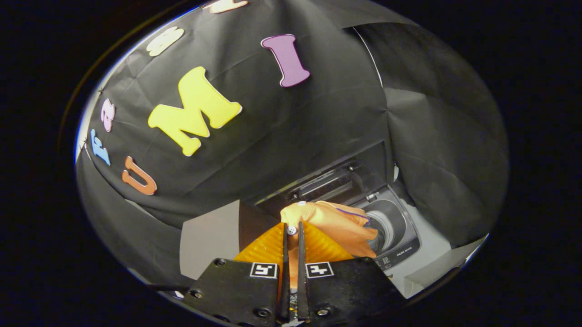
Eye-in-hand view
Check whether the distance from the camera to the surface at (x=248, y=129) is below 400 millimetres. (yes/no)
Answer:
no
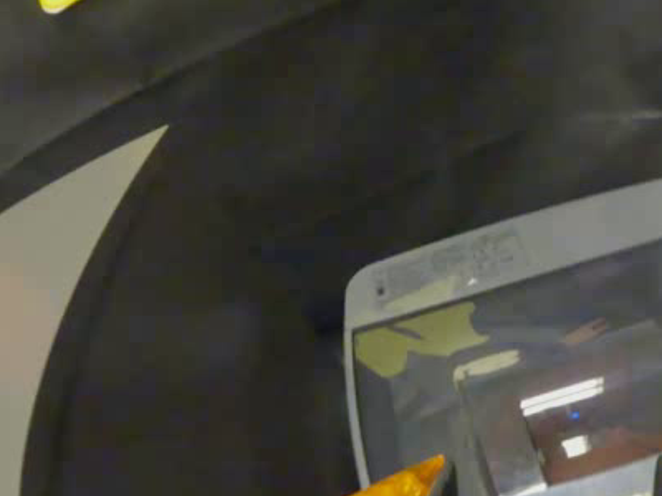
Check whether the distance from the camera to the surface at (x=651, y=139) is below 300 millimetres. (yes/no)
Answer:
no
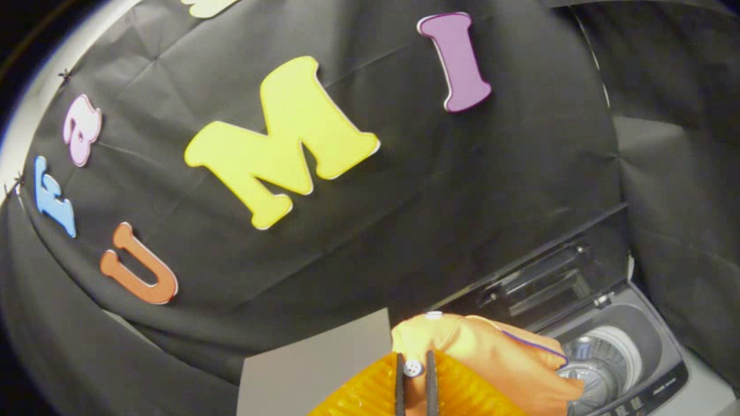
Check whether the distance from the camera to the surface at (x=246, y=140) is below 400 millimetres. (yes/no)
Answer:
no
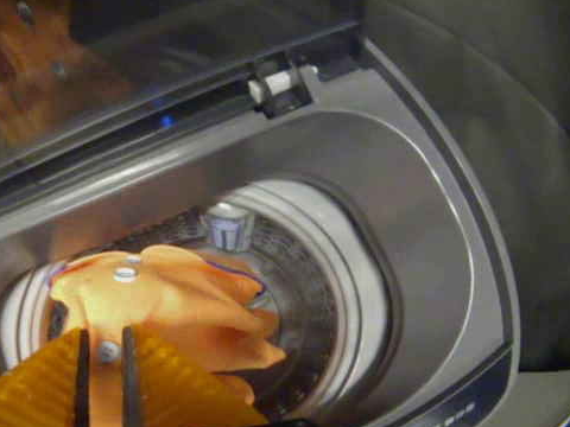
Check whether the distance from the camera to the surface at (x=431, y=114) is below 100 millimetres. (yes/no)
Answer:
no
